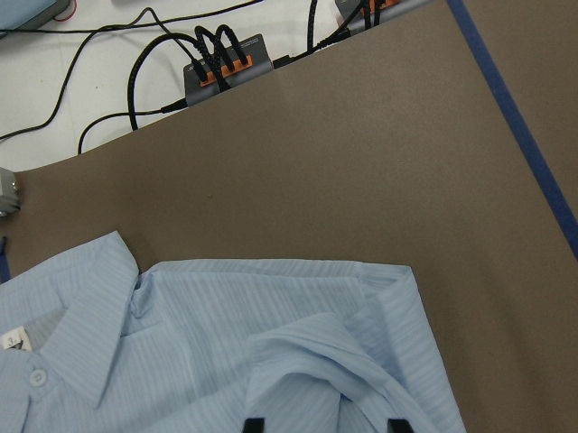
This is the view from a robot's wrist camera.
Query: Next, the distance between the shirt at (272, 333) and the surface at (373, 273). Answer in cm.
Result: 7.6 centimetres.
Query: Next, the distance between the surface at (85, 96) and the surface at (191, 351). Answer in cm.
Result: 36.6 centimetres.
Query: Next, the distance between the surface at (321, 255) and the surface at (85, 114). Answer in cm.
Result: 37.0 centimetres.
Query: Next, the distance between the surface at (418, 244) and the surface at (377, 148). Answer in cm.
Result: 7.3 centimetres.
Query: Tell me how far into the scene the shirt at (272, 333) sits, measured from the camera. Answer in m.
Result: 0.272 metres.
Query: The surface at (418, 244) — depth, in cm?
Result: 27.2 centimetres.
